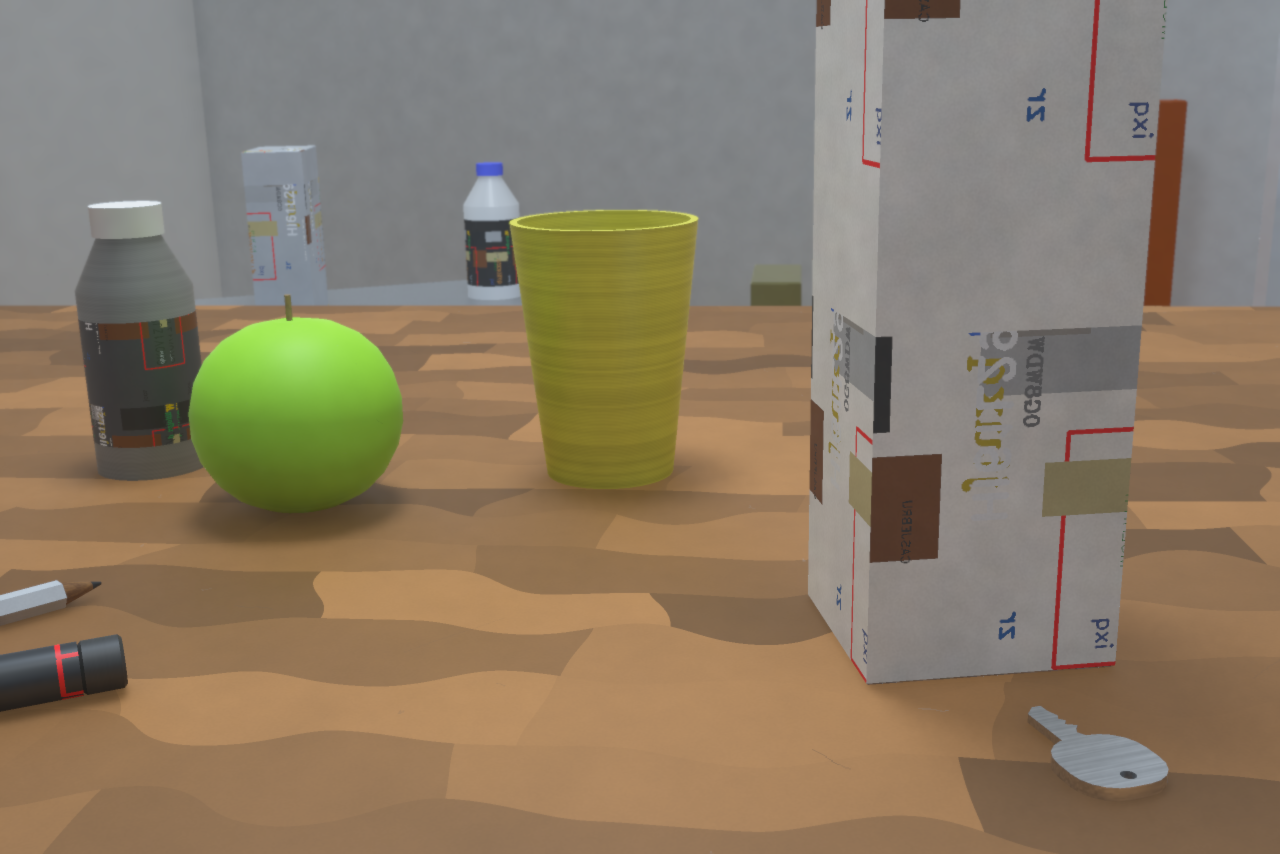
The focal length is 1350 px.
### Please tell me the depth of the cup at (606, 338) as seen from the camera. (Unit: millimeters) Just the number.
544

### The key at (1100, 761) and the bottle at (137, 345): which one is nearer to the camera?
key

### What's the depth to the spot at pixel (908, 278), in millimeters? Just the number.
356

### Camera distance of the spot at pixel (519, 386), in millimeters? Just the number.
754

